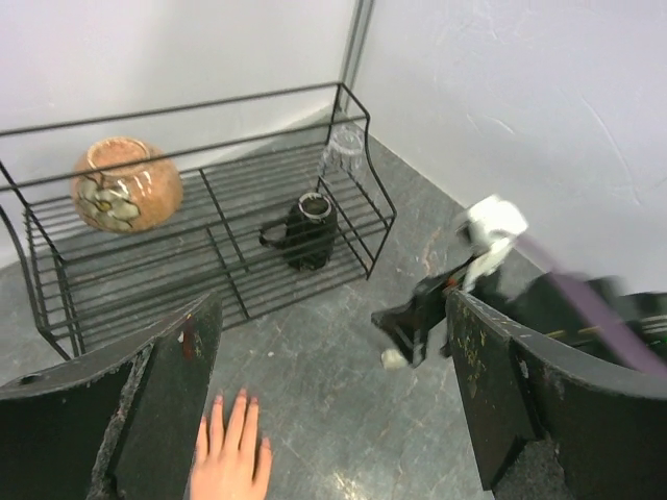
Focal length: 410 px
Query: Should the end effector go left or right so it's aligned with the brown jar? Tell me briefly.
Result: I'd say left.
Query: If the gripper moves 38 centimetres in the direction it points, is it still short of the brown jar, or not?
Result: no
